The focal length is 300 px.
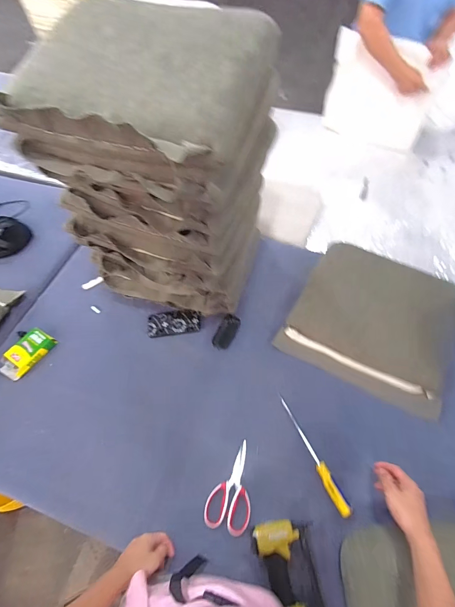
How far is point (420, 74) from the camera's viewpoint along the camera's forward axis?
1460mm

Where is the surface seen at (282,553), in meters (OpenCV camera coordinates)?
(0.118, 0.537, 0.616)

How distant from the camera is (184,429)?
80.2 centimetres

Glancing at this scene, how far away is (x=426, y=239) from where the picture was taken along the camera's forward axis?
1.26m

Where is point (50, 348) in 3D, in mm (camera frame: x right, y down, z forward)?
(-529, 139, 922)

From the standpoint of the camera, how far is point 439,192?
57.91 inches

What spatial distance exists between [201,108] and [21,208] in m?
1.03

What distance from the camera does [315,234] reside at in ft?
4.30

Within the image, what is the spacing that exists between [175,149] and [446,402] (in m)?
0.86

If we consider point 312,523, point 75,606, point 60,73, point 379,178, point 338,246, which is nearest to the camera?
point 75,606

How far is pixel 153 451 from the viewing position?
782 millimetres

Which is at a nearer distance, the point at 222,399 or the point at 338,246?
the point at 222,399

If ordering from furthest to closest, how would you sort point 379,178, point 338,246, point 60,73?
point 379,178 → point 338,246 → point 60,73

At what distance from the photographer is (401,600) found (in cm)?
54.2

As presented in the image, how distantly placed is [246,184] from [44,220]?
86.1 centimetres

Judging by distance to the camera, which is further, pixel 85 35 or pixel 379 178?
pixel 379 178

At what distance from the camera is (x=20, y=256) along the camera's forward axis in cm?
116.3

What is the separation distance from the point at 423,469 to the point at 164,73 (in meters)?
1.02

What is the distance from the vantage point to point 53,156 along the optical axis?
0.60 m

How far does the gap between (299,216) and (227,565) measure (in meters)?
1.21

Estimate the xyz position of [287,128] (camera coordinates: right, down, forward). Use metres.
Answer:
(0.345, -0.989, 1.770)

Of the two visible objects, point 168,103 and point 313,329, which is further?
point 313,329

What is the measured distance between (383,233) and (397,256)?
13.3 cm
